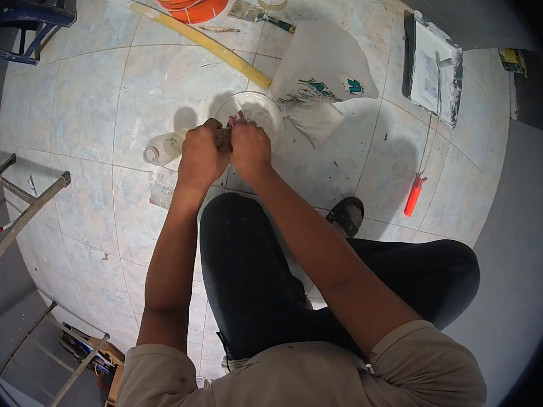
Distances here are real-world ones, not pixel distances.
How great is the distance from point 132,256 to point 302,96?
2.641 feet

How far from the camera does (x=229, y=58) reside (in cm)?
43.2

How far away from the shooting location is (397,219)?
68.5cm

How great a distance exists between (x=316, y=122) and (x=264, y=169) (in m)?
0.229

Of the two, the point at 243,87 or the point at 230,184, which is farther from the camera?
the point at 230,184

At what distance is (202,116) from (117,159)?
323 millimetres

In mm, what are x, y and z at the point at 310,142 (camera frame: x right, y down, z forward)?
(108, -168, 554)

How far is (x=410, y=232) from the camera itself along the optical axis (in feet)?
2.336

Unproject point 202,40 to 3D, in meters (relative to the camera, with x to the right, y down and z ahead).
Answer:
(-0.169, -0.426, 0.396)

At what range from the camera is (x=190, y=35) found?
387 millimetres

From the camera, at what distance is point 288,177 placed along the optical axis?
1.952 ft

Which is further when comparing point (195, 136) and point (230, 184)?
point (230, 184)

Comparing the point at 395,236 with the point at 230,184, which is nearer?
the point at 230,184

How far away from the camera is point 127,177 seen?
0.544 m

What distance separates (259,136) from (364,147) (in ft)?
1.176

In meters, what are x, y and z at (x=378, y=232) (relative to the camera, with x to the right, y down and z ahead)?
(0.398, 0.106, 0.692)

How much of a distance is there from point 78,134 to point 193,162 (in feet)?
1.910

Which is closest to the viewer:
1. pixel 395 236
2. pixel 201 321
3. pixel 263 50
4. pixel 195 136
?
pixel 195 136

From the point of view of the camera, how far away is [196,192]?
1.012 ft

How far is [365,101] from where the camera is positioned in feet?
1.679

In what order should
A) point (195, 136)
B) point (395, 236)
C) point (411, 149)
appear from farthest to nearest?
point (395, 236) → point (411, 149) → point (195, 136)

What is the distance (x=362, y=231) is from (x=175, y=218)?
0.612m

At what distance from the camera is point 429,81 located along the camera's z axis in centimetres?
45.8
